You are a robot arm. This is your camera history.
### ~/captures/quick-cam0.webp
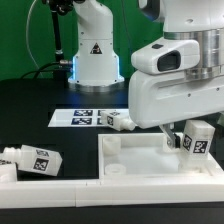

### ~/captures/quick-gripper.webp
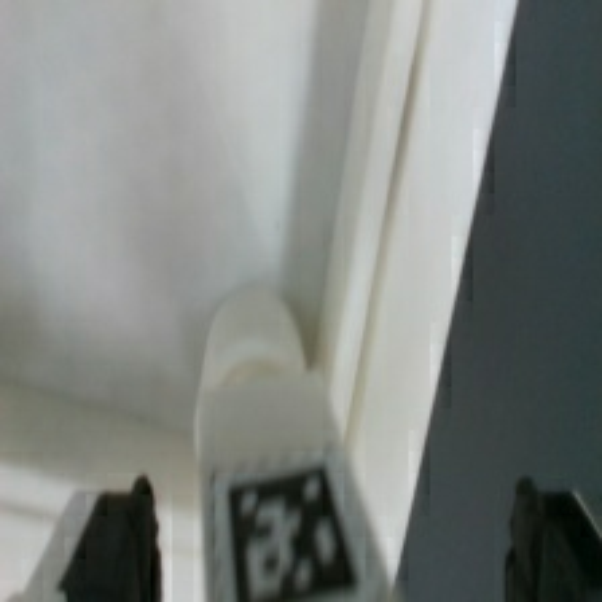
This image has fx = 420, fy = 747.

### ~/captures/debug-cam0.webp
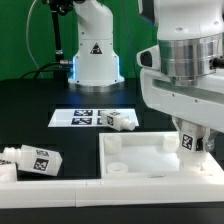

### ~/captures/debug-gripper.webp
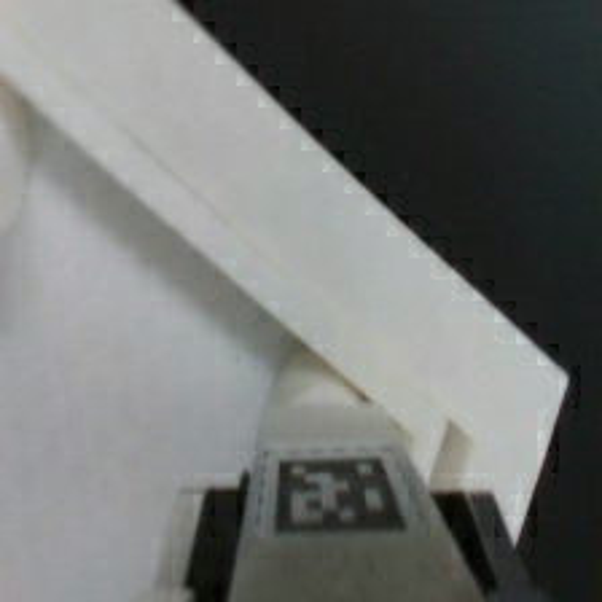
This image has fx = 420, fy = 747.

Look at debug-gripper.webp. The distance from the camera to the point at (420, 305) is 11 cm.
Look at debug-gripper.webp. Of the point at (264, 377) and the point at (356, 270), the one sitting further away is the point at (264, 377).
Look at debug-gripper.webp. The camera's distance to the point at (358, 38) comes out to 13 cm.
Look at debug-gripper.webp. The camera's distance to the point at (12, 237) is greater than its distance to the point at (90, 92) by 3 cm.
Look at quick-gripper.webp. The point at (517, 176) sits 14 cm from the camera.
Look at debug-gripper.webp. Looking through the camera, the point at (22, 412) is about 13 cm away.
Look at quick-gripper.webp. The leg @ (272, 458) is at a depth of 9 cm.
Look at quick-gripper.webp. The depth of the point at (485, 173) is 14 cm.
